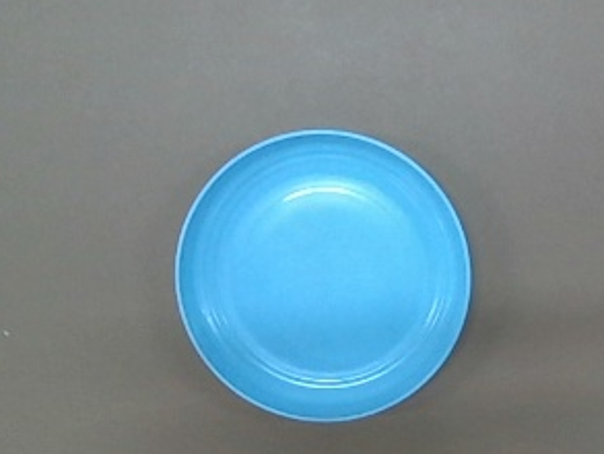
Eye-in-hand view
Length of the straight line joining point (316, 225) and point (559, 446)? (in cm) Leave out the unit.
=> 23.6
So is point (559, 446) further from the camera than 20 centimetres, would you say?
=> yes
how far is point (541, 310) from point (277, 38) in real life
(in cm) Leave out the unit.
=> 26.3
